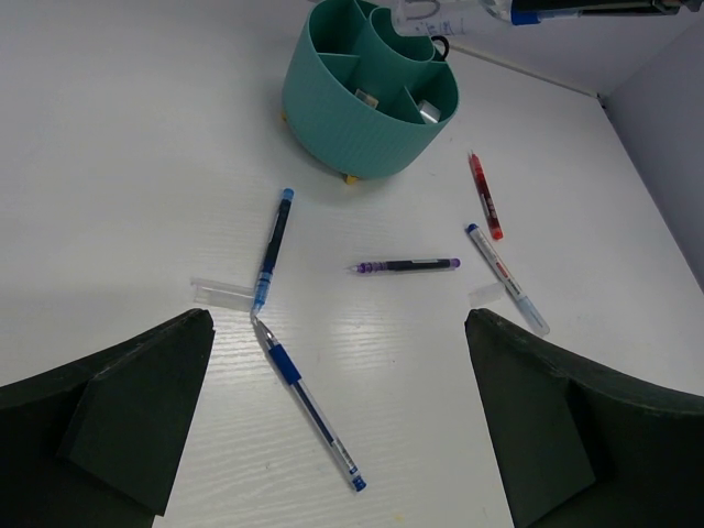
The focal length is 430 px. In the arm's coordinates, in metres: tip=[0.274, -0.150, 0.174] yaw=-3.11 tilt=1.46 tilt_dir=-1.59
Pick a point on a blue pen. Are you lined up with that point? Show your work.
Blue pen: at (279, 358)
Where the gripper would land if it went straight down: (238, 417)
Gap right in the image ≈ 0.021 m
Gap up in the image ≈ 0.041 m
Image right, in the arm's axes = (cos(yaw), sin(yaw)) = (cos(-3.11), sin(-3.11)) = (-1.000, -0.032)
Image up, in the arm's axes = (-sin(yaw), cos(yaw)) = (0.032, -1.000)
Move = gap right × image right + gap up × image up = 0.021 × (-1.000, -0.032) + 0.041 × (0.032, -1.000) = (-0.020, -0.042) m
New position = tip + move = (0.274, -0.150) + (-0.020, -0.042) = (0.254, -0.192) m
Length of the move = √((-0.020)² + (-0.042)²) = 0.047 m
Lined up (within 0.02 m)? 0.047 ≥ 0.02, so no
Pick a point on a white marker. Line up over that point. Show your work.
White marker: at (529, 310)
Where the gripper would land if it went straight down: (238, 417)
Gap right in the image ≈ 0.274 m
Gap up in the image ≈ 0.130 m
Image right, in the arm's axes = (cos(yaw), sin(yaw)) = (cos(-3.11), sin(-3.11)) = (-1.000, -0.032)
Image up, in the arm's axes = (-sin(yaw), cos(yaw)) = (0.032, -1.000)
Move = gap right × image right + gap up × image up = 0.274 × (-1.000, -0.032) + 0.130 × (0.032, -1.000) = (-0.270, -0.139) m
New position = tip + move = (0.274, -0.150) + (-0.270, -0.139) = (0.004, -0.289) m
Length of the move = √((-0.270)² + (-0.139)²) = 0.304 m
Lined up before the move (within 0.02 m)? 0.304 ≥ 0.02, so no
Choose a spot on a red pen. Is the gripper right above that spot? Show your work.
Red pen: at (487, 202)
Where the gripper would land if it went straight down: (238, 417)
Gap right in the image ≈ 0.241 m
Gap up in the image ≈ 0.255 m
Image right, in the arm's axes = (cos(yaw), sin(yaw)) = (cos(-3.11), sin(-3.11)) = (-1.000, -0.032)
Image up, in the arm's axes = (-sin(yaw), cos(yaw)) = (0.032, -1.000)
Move = gap right × image right + gap up × image up = 0.241 × (-1.000, -0.032) + 0.255 × (0.032, -1.000) = (-0.233, -0.263) m
New position = tip + move = (0.274, -0.150) + (-0.233, -0.263) = (0.041, -0.413) m
Length of the move = √((-0.233)² + (-0.263)²) = 0.351 m
Lined up (within 0.02 m)? 0.351 ≥ 0.02, so no
